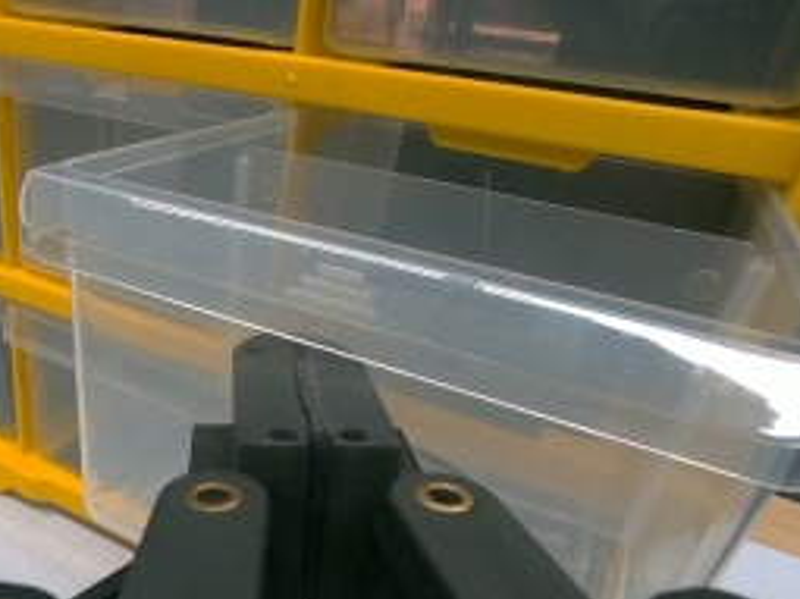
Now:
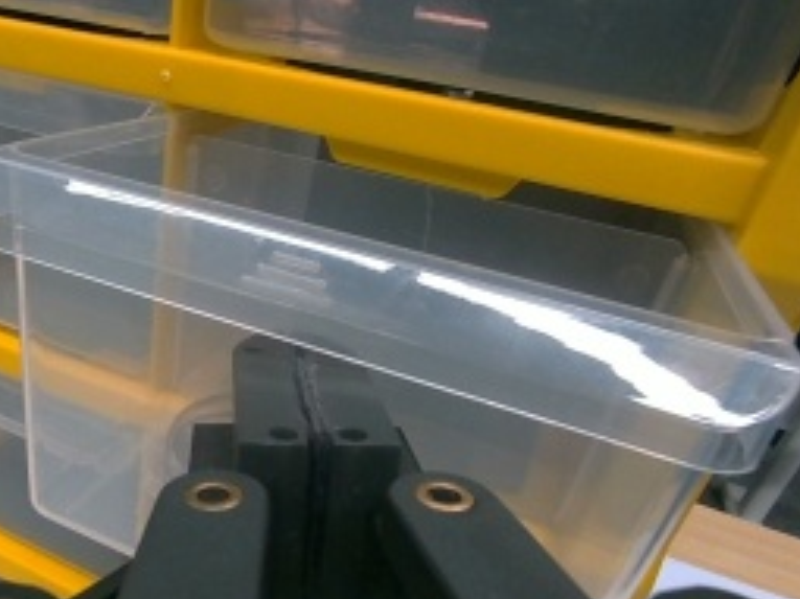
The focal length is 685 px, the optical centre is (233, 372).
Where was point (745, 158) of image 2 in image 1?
[794, 127]
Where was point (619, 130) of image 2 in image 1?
[683, 108]
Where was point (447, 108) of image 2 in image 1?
[532, 96]
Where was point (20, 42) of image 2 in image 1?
[164, 55]
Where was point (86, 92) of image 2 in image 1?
[219, 94]
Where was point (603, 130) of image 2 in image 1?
[669, 108]
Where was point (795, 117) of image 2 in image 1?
out of view
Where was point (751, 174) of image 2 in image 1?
out of view
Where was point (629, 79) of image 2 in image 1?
[691, 66]
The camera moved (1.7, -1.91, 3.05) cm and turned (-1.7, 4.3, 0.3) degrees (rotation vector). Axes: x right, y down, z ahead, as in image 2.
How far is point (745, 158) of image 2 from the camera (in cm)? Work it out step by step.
Same point in image 1: (794, 127)
Lens distortion: small
Corrected for the turn = (794, 127) rotated by (1.7, -4.3, -0.3) degrees = (717, 116)
Disparity in y = 116 − 158 = -42 px
Pixels from centre = 116 − 372 = -256 px
Depth = (focal length × move down − pixels from centre × move ahead) / disparity = (685 × (-1.91) − (-256) × 3.05) / (-42) = (-1308.35 − (-780.8)) / (-42) = -527.55 / (-42) = 12.6 cm
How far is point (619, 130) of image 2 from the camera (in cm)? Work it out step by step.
Same point in image 1: (683, 108)
Lens distortion: small
Corrected for the turn = (683, 108) rotated by (1.7, -4.3, -0.3) degrees = (616, 95)
Disparity in y = 95 − 130 = -35 px
Pixels from centre = 95 − 372 = -277 px
Depth = (focal length × move down − pixels from centre × move ahead) / disparity = (685 × (-1.91) − (-277) × 3.05) / (-35) = (-1308.35 − (-844.85)) / (-35) = -463.5 / (-35) = 13.2 cm
